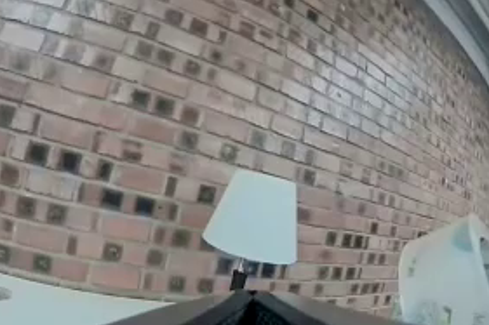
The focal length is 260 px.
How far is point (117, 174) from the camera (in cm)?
55.5
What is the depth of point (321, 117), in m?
0.82
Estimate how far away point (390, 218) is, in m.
0.97
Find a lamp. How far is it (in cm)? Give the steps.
Position in the image: (251, 223)
Edge pixels: (206, 230), (296, 230)
Span in the image = 296 - 206 = 90 px
True span ≈ 18.5 cm
Distance = focal length · true span / span in the image = 260 · 18.5 / 90 = 53.4 cm
